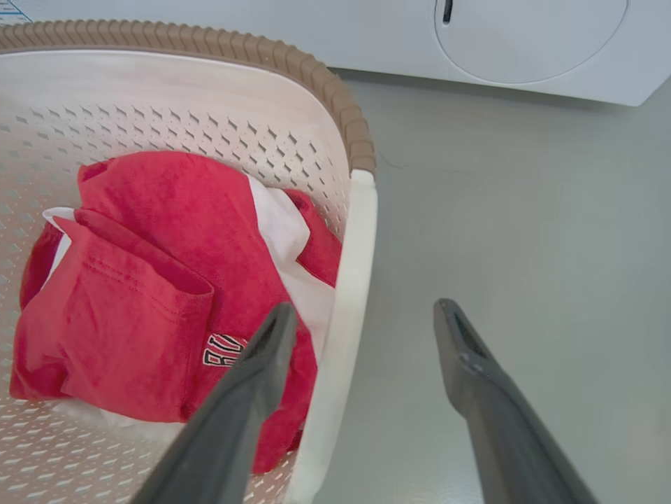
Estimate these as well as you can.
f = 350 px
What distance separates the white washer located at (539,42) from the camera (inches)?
8.4 inches
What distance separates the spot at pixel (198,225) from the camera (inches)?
8.6 inches
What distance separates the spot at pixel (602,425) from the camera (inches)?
8.8 inches
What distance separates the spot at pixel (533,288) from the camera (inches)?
9.9 inches
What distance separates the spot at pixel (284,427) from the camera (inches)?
8.0 inches
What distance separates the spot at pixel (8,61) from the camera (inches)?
7.1 inches
